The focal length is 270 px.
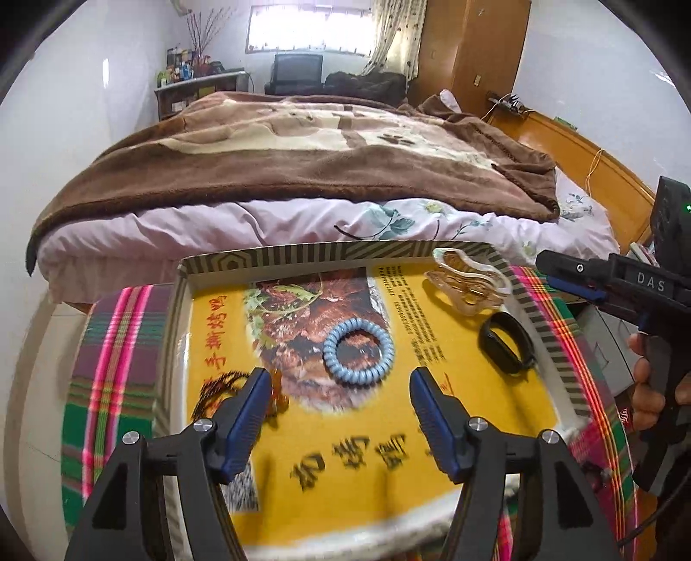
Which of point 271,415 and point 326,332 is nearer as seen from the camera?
point 271,415

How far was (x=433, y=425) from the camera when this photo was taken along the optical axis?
0.280 ft

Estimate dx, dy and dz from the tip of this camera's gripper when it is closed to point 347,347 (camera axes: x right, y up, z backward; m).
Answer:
(0.004, 0.000, -0.071)

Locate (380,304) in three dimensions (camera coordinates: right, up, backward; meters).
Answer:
(0.034, -0.003, -0.234)

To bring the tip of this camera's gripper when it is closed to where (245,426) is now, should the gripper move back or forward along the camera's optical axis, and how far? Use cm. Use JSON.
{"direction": "back", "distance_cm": 4.7}

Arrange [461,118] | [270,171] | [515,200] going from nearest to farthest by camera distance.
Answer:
[270,171]
[515,200]
[461,118]

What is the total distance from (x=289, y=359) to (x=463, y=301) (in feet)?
0.54

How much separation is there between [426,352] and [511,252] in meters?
0.43

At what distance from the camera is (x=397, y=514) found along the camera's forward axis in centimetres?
12.6

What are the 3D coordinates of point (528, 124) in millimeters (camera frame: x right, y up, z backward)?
(1245, 1186, -1134)

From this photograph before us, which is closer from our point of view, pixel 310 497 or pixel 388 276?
pixel 310 497

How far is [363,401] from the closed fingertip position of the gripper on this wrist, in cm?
5.8

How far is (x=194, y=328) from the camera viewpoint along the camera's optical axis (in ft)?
0.64

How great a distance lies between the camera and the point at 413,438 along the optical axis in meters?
0.16

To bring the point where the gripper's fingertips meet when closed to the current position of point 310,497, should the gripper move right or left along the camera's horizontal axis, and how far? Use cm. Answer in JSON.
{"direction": "left", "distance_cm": 1.9}

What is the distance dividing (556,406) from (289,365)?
0.831ft

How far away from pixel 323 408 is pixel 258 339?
0.07 meters

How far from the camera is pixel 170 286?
0.22 m

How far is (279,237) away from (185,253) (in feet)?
0.52

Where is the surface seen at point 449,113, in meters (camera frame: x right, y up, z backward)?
(0.692, 1.222, -1.293)

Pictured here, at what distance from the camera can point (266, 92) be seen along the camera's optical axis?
168.9cm

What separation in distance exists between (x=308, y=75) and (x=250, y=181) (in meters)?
2.13

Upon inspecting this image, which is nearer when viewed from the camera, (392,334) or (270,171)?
(392,334)

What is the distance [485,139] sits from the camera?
1.06 meters

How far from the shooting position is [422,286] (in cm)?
25.6

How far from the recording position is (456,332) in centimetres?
22.4

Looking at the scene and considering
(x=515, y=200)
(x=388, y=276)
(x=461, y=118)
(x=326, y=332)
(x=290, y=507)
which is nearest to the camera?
(x=290, y=507)
